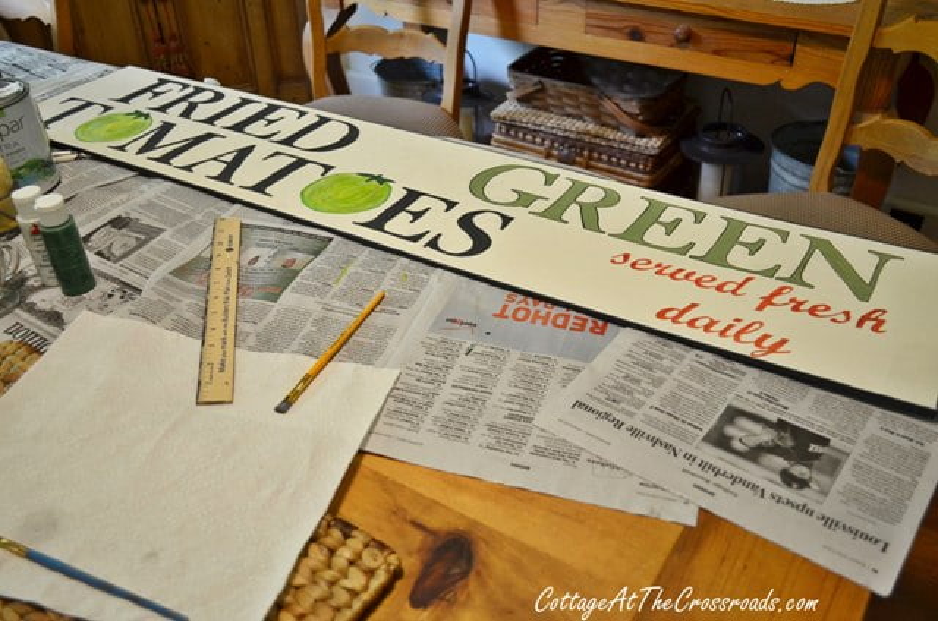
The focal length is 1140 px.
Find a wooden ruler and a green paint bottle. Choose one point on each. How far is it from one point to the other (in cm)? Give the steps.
Wooden ruler: pixel (220, 315), depth ≈ 113.1 cm
Green paint bottle: pixel (63, 245), depth ≈ 115.1 cm
Difference in the image plane ≈ 17.7 cm
Depth difference = 115.1 - 113.1 = 2.0 cm
Distance = √(difference in the image plane² + depth difference²) = √(17.7² + 2.0²) = 17.8 cm
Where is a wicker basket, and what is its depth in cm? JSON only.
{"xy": [589, 144], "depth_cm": 228.0}
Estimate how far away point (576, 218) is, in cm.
126.6
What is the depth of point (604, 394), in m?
1.026
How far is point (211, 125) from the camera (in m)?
1.520
